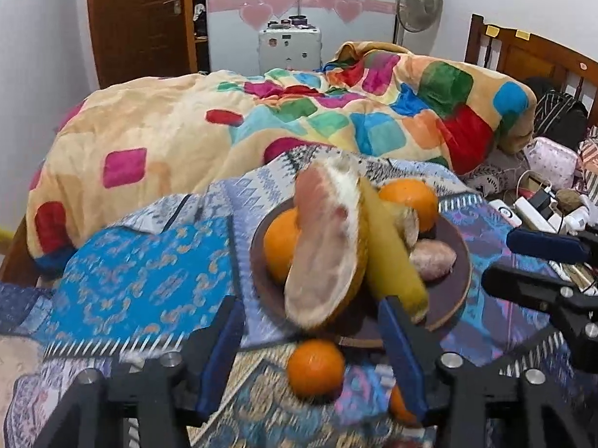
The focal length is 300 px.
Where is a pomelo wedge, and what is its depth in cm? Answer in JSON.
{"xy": [326, 253], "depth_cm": 18.3}
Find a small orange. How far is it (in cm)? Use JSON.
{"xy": [316, 367], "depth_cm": 16.5}
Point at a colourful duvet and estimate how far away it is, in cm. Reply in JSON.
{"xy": [263, 127], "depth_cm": 49.5}
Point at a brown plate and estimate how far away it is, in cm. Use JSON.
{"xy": [457, 267], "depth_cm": 23.8}
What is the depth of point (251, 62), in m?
1.767
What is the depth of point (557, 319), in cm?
9.4
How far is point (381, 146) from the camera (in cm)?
57.4
